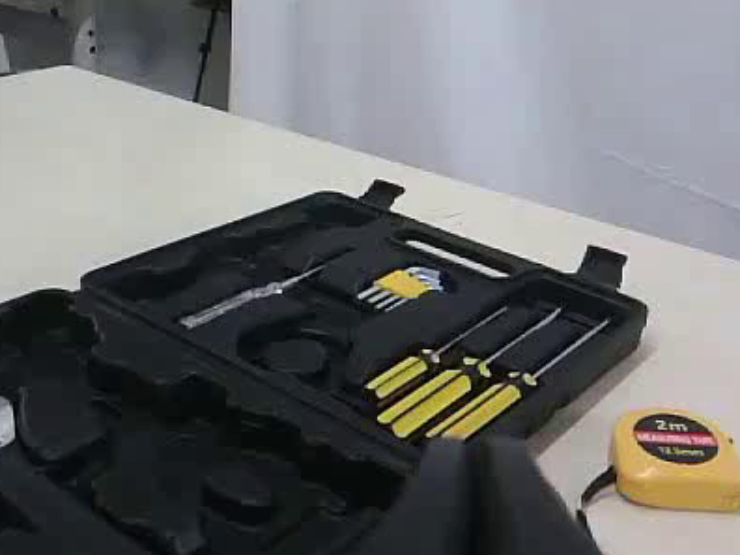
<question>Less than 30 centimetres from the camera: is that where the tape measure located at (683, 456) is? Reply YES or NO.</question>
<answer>NO</answer>
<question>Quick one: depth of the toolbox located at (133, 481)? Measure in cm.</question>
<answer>39.0 centimetres</answer>
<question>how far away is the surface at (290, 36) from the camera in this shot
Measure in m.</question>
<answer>1.170 metres</answer>
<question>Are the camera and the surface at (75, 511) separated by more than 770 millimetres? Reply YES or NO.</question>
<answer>NO</answer>
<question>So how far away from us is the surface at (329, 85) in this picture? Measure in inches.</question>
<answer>46.0 inches</answer>
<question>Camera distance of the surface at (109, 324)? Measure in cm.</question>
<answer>49.8 centimetres</answer>
